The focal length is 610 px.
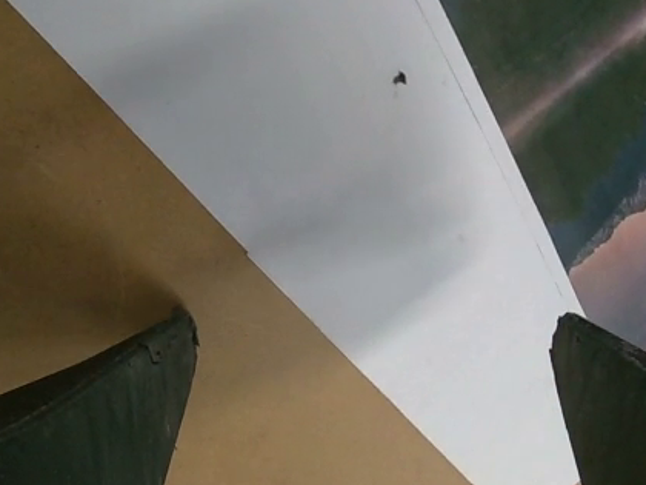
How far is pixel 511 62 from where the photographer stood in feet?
0.49

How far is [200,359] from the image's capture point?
0.526 feet

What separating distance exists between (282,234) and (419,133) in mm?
41

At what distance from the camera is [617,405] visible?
10.6 cm

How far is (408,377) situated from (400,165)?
74mm

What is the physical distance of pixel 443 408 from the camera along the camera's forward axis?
0.21m

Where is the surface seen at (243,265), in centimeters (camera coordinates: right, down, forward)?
(-2.0, 0.6, 15.1)

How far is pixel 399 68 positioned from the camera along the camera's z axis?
14.1 cm

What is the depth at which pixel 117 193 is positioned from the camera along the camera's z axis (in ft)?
0.43

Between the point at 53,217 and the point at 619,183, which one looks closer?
the point at 53,217

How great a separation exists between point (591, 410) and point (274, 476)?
0.354 ft

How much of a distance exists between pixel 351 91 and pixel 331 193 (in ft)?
0.08

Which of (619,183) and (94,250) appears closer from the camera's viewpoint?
(94,250)

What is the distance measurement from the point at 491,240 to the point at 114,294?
0.337 feet

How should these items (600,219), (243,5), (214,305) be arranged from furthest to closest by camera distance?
1. (600,219)
2. (214,305)
3. (243,5)

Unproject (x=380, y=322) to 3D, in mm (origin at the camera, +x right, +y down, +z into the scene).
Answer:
(16, 24, 178)

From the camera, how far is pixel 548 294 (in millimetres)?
202

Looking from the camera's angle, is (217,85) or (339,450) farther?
(339,450)

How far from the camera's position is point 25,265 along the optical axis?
0.435 ft

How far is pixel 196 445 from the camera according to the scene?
0.17 metres

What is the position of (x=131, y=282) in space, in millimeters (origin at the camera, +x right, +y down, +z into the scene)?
(-43, 10, 143)

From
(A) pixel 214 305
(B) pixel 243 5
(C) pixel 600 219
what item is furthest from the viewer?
(C) pixel 600 219
